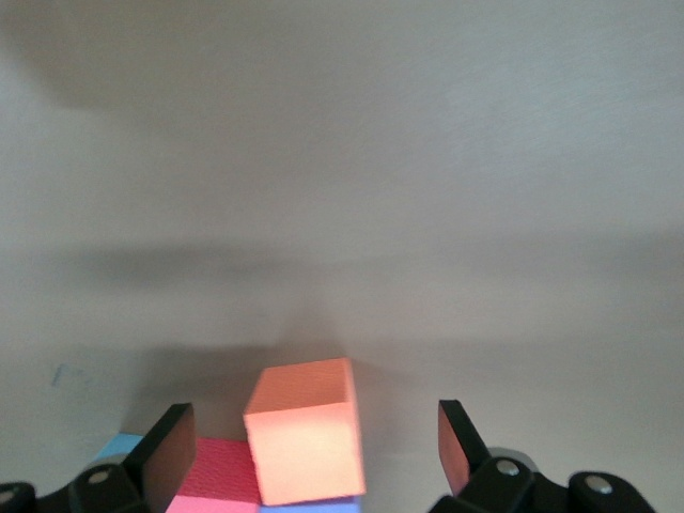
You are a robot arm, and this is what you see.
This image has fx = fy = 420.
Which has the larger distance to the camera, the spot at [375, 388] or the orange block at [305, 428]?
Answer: The spot at [375, 388], I'd say.
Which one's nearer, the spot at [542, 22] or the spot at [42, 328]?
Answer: Closer: the spot at [542, 22]
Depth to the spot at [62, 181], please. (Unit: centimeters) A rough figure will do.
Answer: About 27 cm from the camera.
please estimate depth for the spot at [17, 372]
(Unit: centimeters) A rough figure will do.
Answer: 29 cm or so.
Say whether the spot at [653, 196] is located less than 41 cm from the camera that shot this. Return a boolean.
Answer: True
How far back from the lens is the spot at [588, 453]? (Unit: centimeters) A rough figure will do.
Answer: I'd say 30 cm.
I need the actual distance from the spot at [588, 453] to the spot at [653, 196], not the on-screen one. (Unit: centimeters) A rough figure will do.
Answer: About 19 cm.
